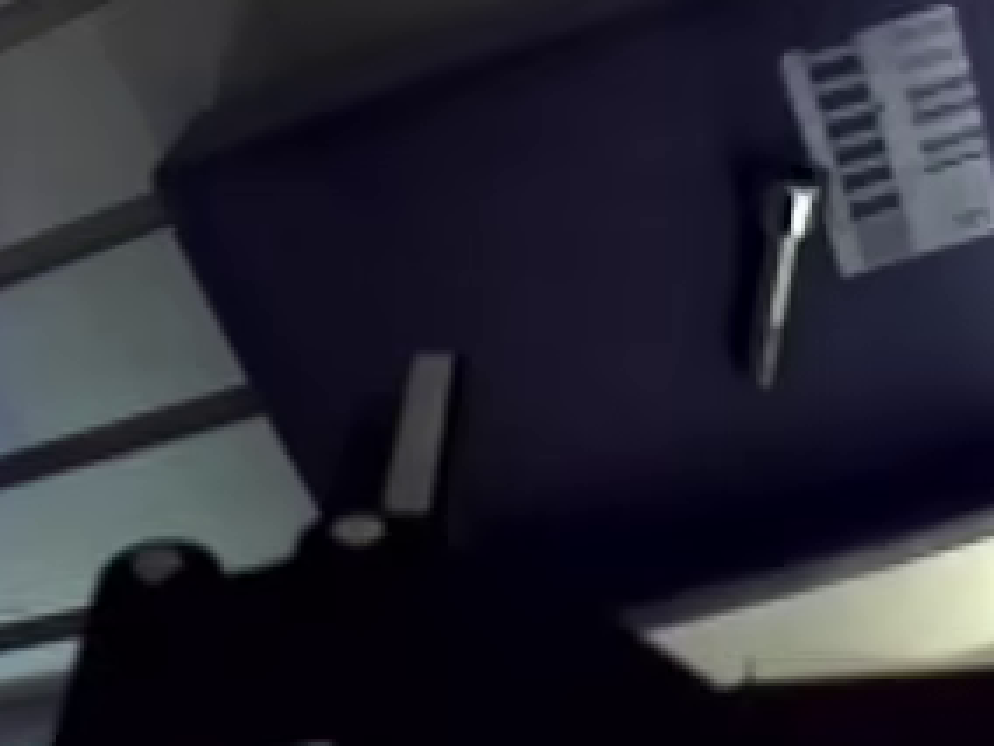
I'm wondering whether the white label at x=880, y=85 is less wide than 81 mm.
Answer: yes
